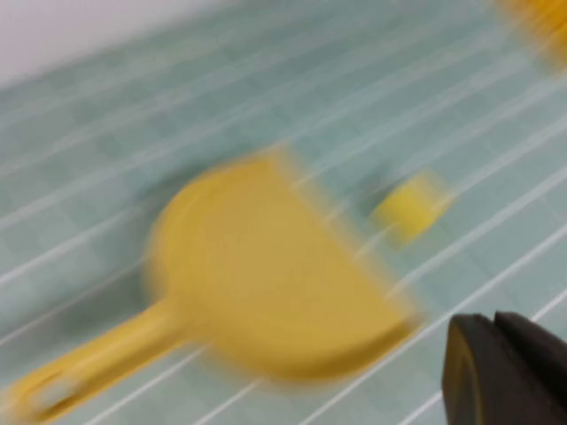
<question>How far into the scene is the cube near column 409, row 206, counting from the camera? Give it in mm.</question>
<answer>about 409 mm</answer>
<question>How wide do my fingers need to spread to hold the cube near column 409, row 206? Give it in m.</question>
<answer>about 0.039 m</answer>
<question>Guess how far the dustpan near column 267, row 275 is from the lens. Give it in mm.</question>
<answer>about 406 mm</answer>
